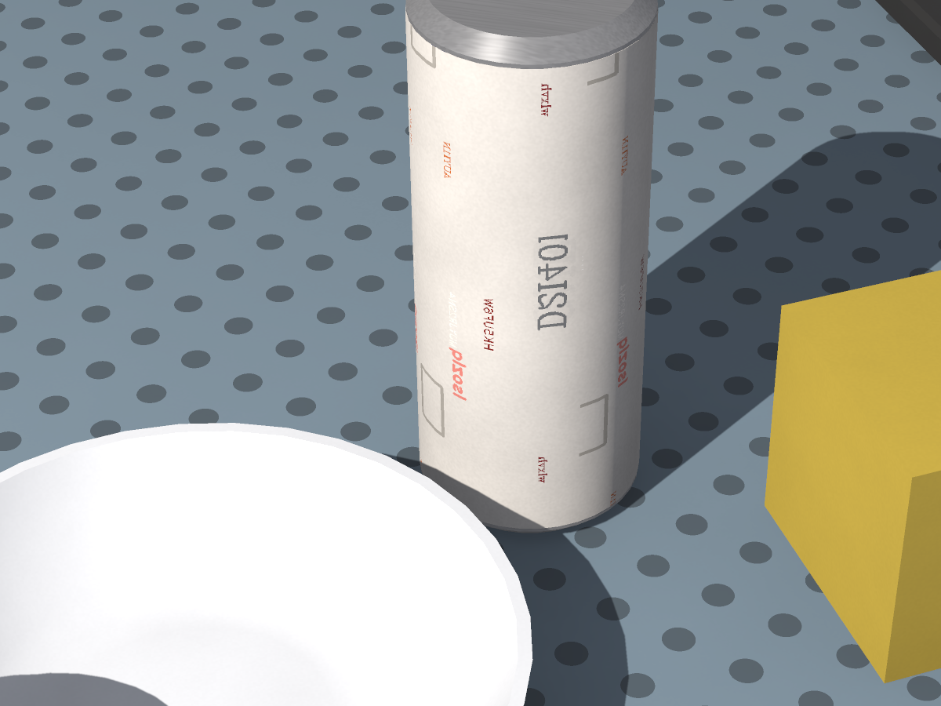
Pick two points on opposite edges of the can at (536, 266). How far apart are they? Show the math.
Real size: about 5.2 cm
Edge pixels: (413, 266), (647, 266)
Size in pixels = 647 - 413 = 234 px
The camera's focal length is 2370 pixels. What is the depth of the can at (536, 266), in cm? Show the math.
Depth = focal length * real size / size in pixels = 2370 * 5.2 / 234 = 52.7 cm
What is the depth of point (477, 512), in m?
0.553
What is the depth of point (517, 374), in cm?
52.4
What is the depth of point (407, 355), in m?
0.613
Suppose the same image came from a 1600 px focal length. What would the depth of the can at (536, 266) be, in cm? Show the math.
Depth = focal length * real size / size in pixels = 1600 * 5.2 / 234 = 35.6 cm
